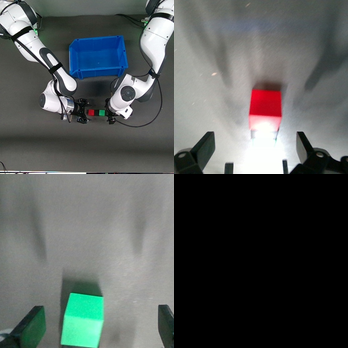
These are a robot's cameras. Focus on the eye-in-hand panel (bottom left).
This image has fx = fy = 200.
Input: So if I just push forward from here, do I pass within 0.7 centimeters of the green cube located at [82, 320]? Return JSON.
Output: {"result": false}
